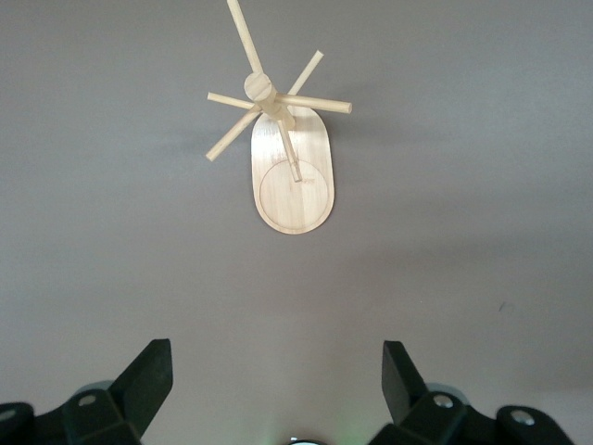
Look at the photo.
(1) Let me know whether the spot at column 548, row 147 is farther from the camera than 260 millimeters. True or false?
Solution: true
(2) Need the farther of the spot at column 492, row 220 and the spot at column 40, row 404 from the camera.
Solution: Out of the spot at column 492, row 220 and the spot at column 40, row 404, the one further from the camera is the spot at column 40, row 404.
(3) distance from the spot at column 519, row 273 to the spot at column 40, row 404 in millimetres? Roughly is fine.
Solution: The Euclidean distance from the spot at column 519, row 273 to the spot at column 40, row 404 measures 948 millimeters.
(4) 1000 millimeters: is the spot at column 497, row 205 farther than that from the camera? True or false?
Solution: false
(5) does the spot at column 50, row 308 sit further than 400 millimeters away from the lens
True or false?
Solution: true
